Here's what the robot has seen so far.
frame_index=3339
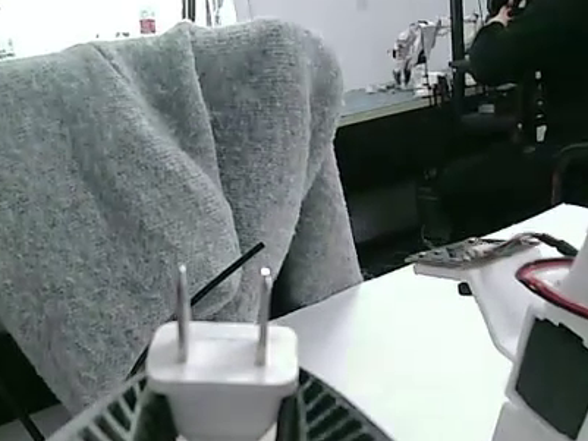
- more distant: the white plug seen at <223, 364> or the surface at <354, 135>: The surface at <354, 135>
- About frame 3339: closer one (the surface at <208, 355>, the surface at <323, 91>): The surface at <208, 355>
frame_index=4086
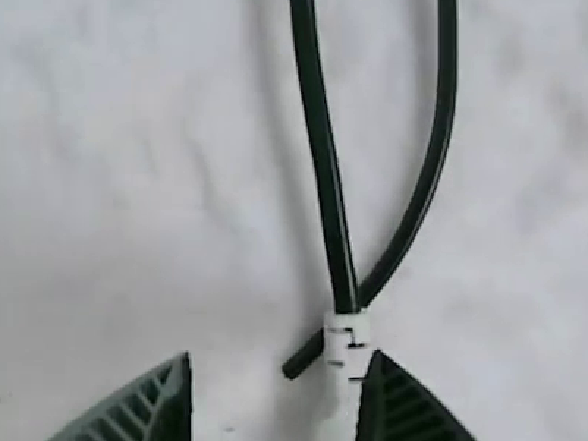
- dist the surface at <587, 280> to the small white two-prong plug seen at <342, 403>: 0.059 meters
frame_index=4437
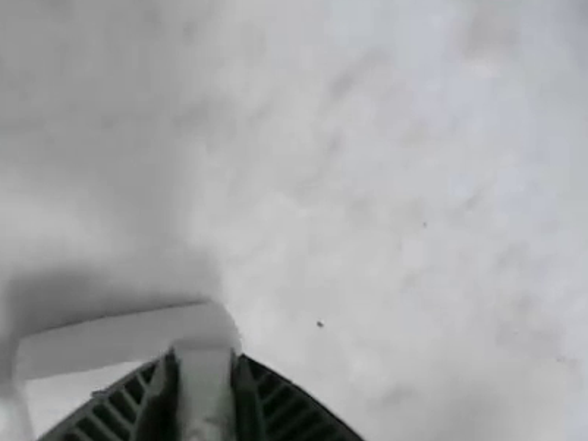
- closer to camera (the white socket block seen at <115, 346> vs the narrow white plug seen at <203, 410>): The narrow white plug
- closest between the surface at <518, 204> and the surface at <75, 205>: The surface at <75, 205>
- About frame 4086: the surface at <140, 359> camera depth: 0.154 meters
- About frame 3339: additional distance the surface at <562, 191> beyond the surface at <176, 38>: 1.328 meters
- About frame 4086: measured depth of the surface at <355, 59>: 0.147 meters
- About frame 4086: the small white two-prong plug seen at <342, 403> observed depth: 0.153 meters
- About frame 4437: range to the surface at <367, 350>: 0.189 meters
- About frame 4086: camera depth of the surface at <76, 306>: 0.153 meters
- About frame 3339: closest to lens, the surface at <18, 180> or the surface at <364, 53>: The surface at <18, 180>
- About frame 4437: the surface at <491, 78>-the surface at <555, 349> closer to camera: The surface at <491, 78>
